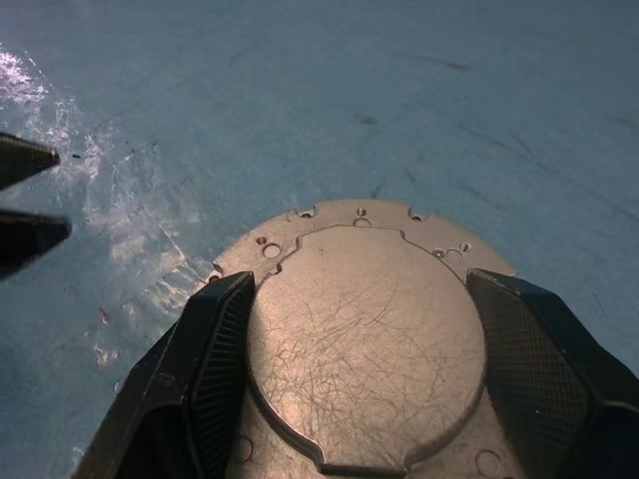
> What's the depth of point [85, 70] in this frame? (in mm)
About 222 mm.
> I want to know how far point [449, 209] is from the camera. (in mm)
About 154 mm.
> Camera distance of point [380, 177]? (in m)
About 0.165 m.
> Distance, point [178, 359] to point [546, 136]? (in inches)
About 7.0 in.
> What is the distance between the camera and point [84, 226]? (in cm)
About 16.0 cm.
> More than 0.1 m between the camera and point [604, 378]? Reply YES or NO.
NO.
